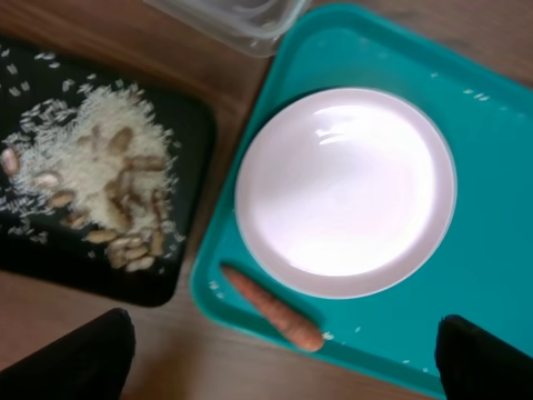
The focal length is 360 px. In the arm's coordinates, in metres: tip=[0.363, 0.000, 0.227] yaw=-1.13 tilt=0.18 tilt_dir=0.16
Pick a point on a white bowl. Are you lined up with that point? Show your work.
White bowl: at (345, 183)
Where the gripper would land: (272, 169)
Gap right in the image ≈ 0.065 m
Gap up in the image ≈ -0.015 m
Image right, in the arm's axes = (cos(yaw), sin(yaw)) = (cos(-1.13), sin(-1.13)) = (0.427, -0.904)
Image up, in the arm's axes = (-sin(yaw), cos(yaw)) = (0.904, 0.427)
Move = gap right * image right + gap up * image up = 0.065 * (0.427, -0.904) + (-0.015) * (0.904, 0.427) = (0.014, -0.065) m
New position = tip + move = (0.363, 0.000) + (0.014, -0.065) = (0.377, -0.065) m
Distance to move = sqrt(0.014^2 + (-0.065)^2) = 0.066 m
Lined up (within 0.02 m)? 0.066 >= 0.02, so no
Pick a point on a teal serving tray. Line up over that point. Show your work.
Teal serving tray: at (531, 270)
Where the gripper would land: (272, 169)
Gap right in the image ≈ 0.257 m
Gap up in the image ≈ -0.102 m
Image right, in the arm's axes = (cos(yaw), sin(yaw)) = (cos(-1.13), sin(-1.13)) = (0.427, -0.904)
Image up, in the arm's axes = (-sin(yaw), cos(yaw)) = (0.904, 0.427)
Move = gap right * image right + gap up * image up = 0.257 * (0.427, -0.904) + (-0.102) * (0.904, 0.427) = (0.018, -0.276) m
New position = tip + move = (0.363, 0.000) + (0.018, -0.276) = (0.381, -0.276) m
Distance to move = sqrt(0.018^2 + (-0.276)^2) = 0.277 m
Lined up to begin with (within 0.02 m)? 0.277 >= 0.02, so no
